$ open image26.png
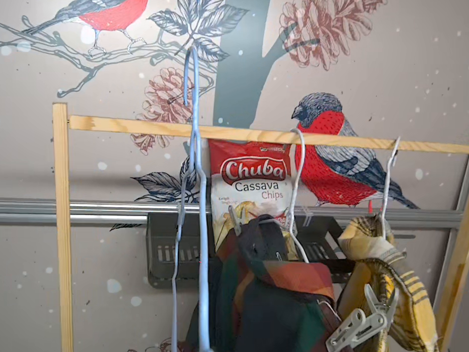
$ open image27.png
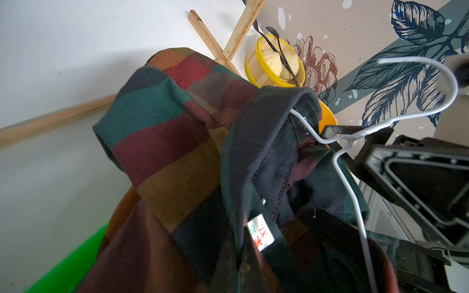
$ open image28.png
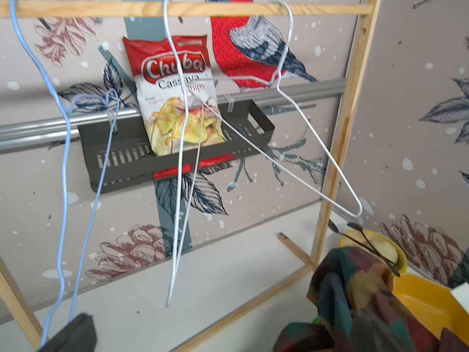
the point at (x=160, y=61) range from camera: 52.4 cm
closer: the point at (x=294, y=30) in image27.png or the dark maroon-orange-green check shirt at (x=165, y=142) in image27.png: the dark maroon-orange-green check shirt at (x=165, y=142) in image27.png
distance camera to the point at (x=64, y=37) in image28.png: 46.7 cm
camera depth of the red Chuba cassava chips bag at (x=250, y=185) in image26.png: 67.1 cm
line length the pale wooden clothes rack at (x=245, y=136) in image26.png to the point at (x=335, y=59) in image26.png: 46.5 cm
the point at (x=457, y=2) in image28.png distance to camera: 61.1 cm
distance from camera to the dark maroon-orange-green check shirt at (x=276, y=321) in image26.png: 38.2 cm
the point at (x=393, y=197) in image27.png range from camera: 14.3 cm
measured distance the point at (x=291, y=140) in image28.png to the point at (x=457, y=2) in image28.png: 49.0 cm
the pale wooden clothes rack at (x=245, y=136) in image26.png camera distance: 38.2 cm
